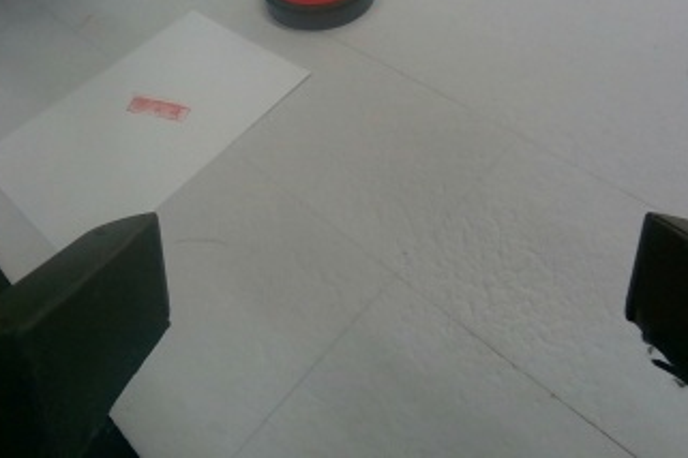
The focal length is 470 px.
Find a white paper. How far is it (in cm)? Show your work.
Position in the image: (97, 161)
Endpoints: (24, 211), (261, 50)
Apparent size = sqrt((261 - 24)^2 + (211 - 50)^2) = 287 px
Real size ≈ 14.6 cm
Distance from the camera = focal length * real size / apparent size = 470 * 14.6 / 287 = 23.9 cm
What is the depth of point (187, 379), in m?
0.171
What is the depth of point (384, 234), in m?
0.196
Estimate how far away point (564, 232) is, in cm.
18.9
